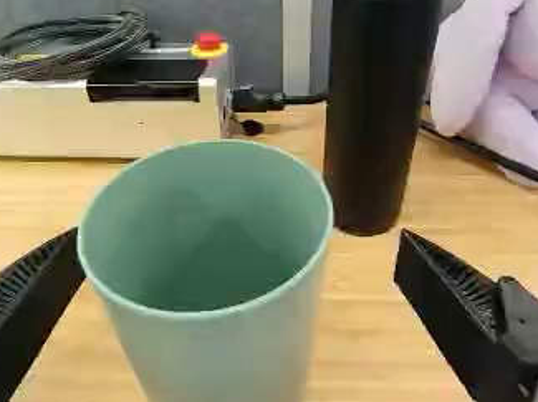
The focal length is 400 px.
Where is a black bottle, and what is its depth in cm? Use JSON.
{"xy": [381, 65], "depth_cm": 25.4}
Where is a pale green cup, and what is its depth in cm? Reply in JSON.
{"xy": [224, 381], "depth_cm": 11.9}
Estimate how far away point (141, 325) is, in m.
0.11
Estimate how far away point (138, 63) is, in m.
0.43
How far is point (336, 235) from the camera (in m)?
0.34
